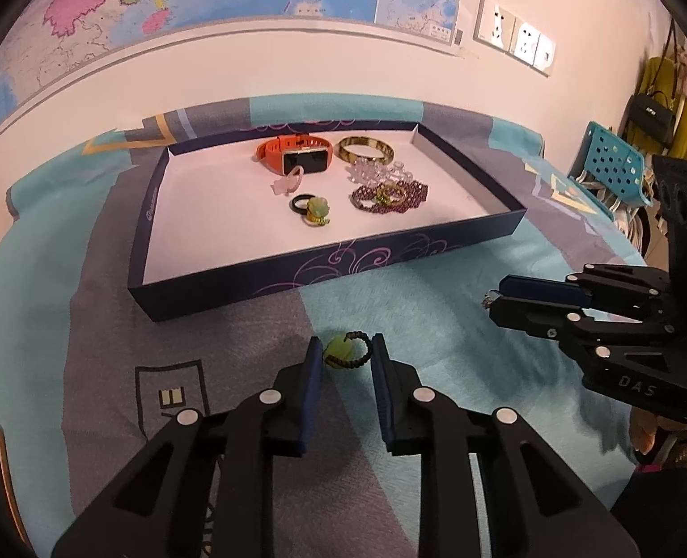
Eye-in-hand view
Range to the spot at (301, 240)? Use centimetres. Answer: approx. 18.4 centimetres
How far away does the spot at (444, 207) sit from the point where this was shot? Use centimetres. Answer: approx. 23.3 centimetres
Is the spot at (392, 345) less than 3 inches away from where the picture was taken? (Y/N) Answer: N
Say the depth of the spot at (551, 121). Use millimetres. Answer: approx. 451 millimetres
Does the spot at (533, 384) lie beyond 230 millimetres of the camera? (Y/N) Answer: N
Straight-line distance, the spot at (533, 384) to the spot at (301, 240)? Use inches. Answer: approx. 7.1 inches
